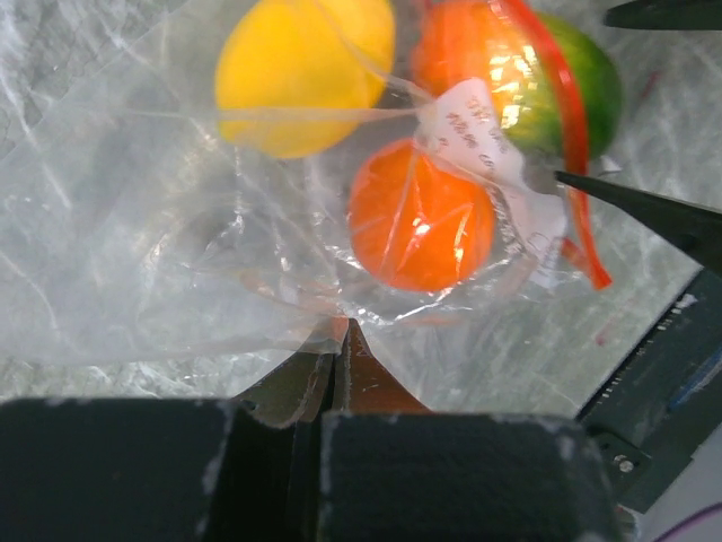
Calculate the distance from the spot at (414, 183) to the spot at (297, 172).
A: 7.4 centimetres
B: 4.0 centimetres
A
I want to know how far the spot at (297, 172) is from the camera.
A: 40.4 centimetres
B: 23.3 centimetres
B
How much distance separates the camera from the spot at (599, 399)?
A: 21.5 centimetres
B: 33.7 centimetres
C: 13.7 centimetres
B
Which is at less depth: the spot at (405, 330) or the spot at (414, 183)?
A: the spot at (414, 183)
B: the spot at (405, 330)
A
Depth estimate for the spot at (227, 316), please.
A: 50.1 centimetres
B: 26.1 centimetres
B
